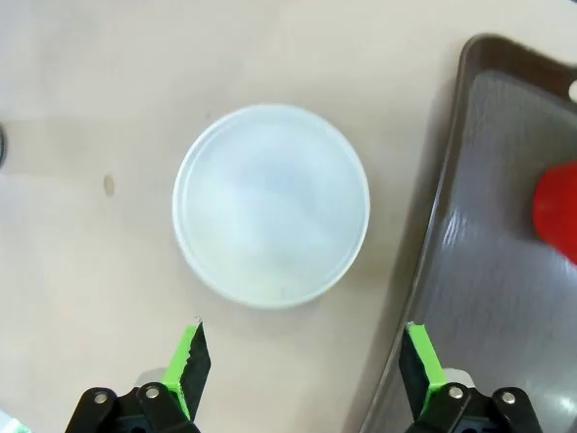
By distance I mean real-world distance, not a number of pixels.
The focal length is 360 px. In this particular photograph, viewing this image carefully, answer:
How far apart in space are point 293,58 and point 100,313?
0.869 feet

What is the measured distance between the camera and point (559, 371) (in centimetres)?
23.5

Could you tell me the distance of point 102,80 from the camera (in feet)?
0.82

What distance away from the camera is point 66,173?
26.5 centimetres

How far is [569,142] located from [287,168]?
8.63 inches

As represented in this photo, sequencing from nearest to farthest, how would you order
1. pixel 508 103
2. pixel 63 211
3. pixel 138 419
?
1. pixel 138 419
2. pixel 508 103
3. pixel 63 211

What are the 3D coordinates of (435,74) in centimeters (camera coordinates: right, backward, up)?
(10.1, -21.9, 9.9)

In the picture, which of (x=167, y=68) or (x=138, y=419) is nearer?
(x=138, y=419)

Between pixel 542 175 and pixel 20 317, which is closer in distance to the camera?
pixel 542 175

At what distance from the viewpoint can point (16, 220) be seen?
0.28m

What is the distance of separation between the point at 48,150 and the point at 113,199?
87 millimetres

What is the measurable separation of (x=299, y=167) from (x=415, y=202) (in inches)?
3.29

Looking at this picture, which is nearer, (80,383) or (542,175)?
(542,175)

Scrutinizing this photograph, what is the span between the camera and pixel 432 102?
0.22m

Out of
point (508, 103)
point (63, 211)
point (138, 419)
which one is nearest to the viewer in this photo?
point (138, 419)

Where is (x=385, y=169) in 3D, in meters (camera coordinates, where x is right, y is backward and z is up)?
(0.065, -0.234, 0.032)

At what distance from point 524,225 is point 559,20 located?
0.573 ft

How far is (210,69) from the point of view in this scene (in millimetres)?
238

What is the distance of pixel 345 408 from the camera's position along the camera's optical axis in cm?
26.5

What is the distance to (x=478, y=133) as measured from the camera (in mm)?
220

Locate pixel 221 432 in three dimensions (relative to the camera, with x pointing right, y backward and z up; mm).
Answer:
(-64, -285, -200)

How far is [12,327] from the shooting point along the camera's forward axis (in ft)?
1.00

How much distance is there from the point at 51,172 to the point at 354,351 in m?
0.30
